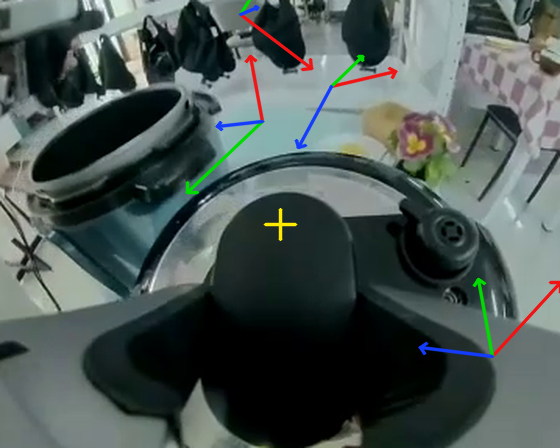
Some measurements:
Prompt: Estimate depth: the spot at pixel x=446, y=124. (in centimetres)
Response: 25

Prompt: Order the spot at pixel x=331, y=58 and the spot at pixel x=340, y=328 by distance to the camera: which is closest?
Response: spot at pixel x=340, y=328

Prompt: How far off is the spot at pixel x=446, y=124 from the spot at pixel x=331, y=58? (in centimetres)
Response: 106

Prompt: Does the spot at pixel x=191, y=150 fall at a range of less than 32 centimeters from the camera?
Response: Yes

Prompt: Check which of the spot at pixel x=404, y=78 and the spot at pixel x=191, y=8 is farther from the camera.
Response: spot at pixel x=404, y=78

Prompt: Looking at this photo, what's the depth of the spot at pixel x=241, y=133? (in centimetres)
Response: 58

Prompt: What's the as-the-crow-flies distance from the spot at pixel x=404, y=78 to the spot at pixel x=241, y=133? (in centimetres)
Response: 75

